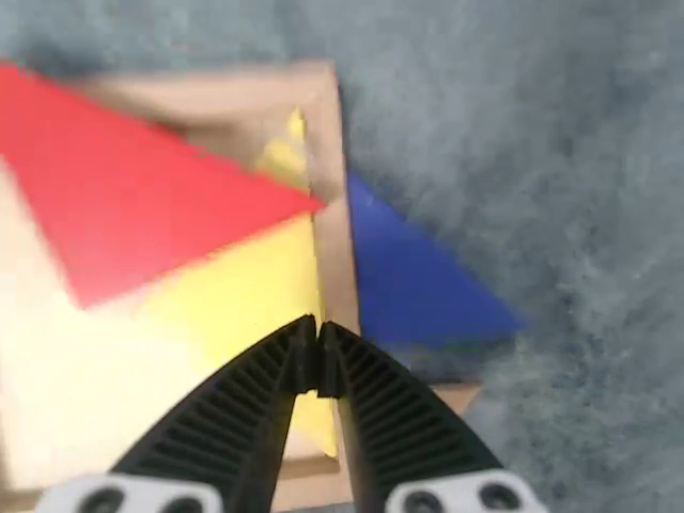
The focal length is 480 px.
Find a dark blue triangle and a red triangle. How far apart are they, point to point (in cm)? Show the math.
Dark blue triangle: pixel (419, 298), depth ≈ 13.7 cm
Red triangle: pixel (129, 203), depth ≈ 12.0 cm
Difference across the image ≈ 7.8 cm
Depth difference = 13.7 − 12.0 = 1.7 cm
Distance = √(difference across the image² + depth difference²) = √(7.8² + 1.7²) = 8.0 cm
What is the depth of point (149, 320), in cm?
13.8
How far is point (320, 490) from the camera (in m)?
0.145
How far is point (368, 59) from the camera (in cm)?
13.3
